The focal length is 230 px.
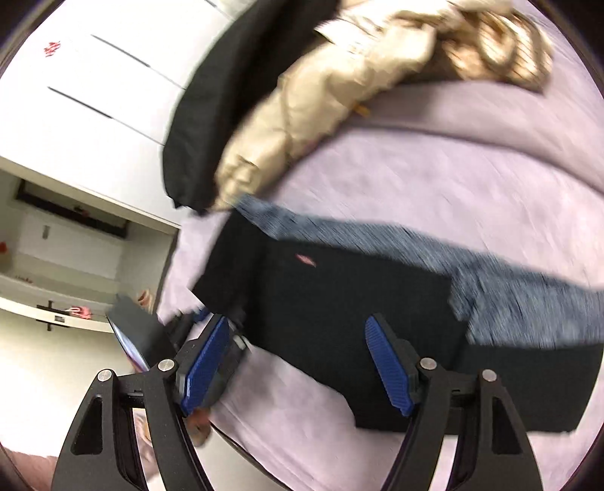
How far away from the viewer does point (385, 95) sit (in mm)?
273

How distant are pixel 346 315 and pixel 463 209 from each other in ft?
0.602

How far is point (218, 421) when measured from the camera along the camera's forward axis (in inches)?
12.29

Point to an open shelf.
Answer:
[71, 256]

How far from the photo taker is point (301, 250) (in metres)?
0.296

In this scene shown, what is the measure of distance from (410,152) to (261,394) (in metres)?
0.395

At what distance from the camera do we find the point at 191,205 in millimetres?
414

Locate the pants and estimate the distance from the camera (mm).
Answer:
(339, 313), 253 mm

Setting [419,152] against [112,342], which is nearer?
[419,152]

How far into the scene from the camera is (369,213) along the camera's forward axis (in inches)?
10.67

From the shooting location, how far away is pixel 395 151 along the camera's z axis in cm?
27.2

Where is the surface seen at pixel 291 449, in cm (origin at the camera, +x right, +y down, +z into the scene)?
(-0.7, 26.2, 23.5)

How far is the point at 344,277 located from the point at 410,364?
0.188m

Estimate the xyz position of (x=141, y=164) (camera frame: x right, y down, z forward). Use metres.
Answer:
(-0.855, -0.510, 0.993)

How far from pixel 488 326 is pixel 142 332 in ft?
0.938

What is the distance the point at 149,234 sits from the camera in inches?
84.38

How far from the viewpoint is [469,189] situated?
0.210m

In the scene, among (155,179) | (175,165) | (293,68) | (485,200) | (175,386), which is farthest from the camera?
(155,179)

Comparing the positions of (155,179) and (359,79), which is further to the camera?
(155,179)
